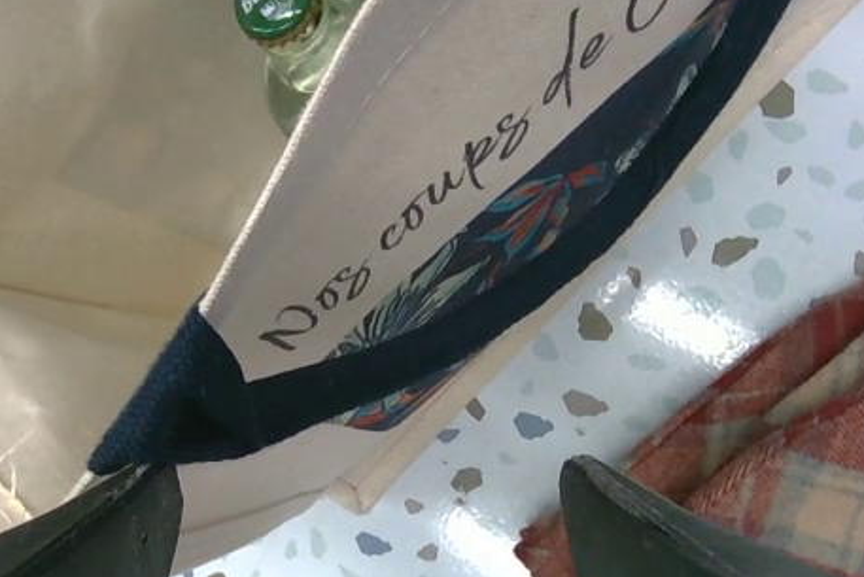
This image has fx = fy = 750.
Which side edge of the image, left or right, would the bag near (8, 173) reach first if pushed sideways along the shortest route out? left
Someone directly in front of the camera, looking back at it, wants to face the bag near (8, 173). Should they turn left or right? right
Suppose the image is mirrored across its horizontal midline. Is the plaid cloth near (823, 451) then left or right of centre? right
